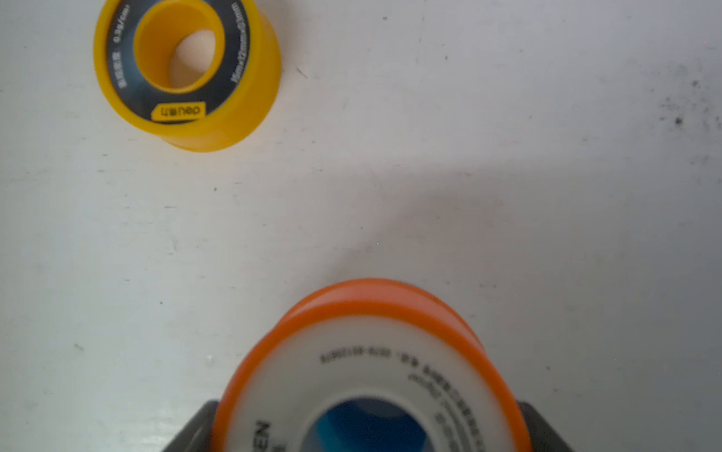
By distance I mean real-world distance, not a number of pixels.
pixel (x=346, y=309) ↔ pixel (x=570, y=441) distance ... 0.10 meters
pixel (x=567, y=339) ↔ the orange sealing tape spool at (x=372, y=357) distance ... 0.08 meters
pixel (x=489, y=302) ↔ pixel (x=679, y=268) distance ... 0.06 meters
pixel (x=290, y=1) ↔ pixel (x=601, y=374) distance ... 0.16 meters
